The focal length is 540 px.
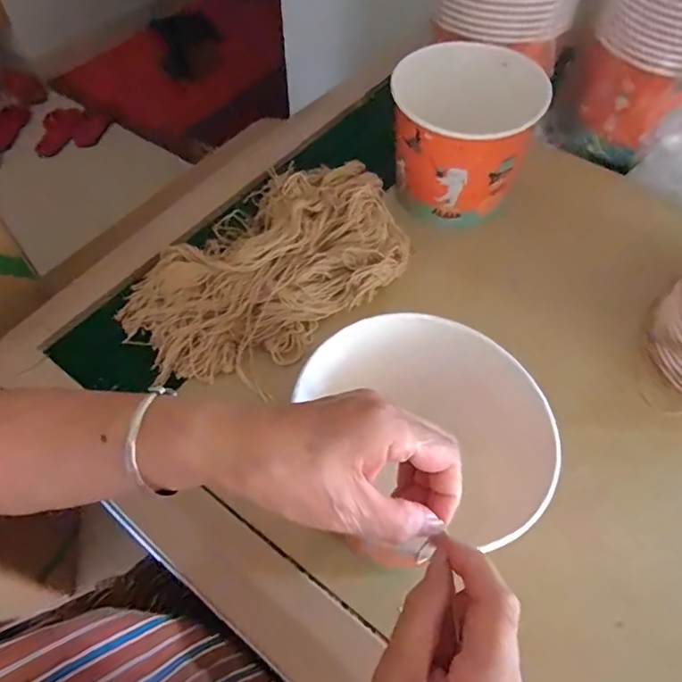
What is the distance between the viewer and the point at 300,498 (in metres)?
0.261

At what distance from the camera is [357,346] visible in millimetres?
379

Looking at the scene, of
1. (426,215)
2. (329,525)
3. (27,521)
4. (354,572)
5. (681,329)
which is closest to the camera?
(329,525)

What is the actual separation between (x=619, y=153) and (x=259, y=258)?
0.470 m

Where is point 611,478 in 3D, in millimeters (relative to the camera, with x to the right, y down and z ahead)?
(234, 119, 466)

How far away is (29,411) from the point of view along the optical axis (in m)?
0.320

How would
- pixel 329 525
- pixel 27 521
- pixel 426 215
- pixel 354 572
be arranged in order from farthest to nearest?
pixel 426 215
pixel 27 521
pixel 354 572
pixel 329 525

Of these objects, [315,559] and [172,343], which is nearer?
[315,559]

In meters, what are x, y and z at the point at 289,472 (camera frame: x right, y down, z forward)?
(-0.025, 0.063, 0.259)

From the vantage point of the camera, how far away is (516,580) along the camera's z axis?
1.461 feet

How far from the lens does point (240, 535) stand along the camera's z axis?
46.5 centimetres

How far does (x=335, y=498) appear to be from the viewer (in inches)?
10.18

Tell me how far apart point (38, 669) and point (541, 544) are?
0.370 m

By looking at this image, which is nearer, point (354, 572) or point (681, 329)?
point (354, 572)

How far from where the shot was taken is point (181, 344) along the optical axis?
510 mm

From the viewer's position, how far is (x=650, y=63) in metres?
0.579

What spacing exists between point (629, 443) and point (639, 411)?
0.033 metres

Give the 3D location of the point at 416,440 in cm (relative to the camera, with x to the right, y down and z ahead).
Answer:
(3.8, 5.0, 26.8)

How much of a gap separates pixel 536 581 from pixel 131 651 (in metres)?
0.310

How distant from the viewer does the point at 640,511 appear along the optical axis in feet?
1.470

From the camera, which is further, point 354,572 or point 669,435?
point 669,435

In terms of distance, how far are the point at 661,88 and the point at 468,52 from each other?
228 mm

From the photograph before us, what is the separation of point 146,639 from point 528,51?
2.181 feet
